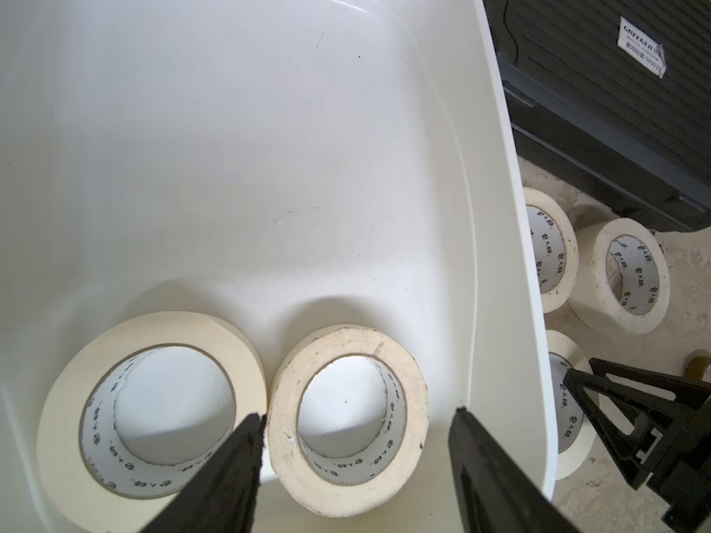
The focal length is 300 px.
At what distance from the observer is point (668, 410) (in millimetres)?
199

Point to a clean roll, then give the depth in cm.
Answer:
(151,330), 18.5 cm

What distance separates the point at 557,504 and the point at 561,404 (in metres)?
0.092

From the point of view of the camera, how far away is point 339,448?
0.785 ft

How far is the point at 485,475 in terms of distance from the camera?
7.4 centimetres

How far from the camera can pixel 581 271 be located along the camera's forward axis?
30.9 centimetres

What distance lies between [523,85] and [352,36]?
0.551 feet

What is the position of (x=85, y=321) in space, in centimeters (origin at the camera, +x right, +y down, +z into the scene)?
(-18.2, 3.5, 20.6)

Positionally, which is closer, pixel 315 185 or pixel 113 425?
pixel 113 425

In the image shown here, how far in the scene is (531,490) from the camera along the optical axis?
0.064m

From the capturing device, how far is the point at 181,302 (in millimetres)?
224

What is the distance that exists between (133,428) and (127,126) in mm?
205

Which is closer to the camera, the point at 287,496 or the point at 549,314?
the point at 287,496

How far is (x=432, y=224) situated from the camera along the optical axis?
287 millimetres

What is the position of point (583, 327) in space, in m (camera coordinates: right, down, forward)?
(0.257, 0.064, 0.330)

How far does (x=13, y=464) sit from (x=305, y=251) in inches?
7.83

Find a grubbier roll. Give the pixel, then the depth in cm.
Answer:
(348, 341), 21.7 cm

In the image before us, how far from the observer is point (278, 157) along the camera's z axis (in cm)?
25.9
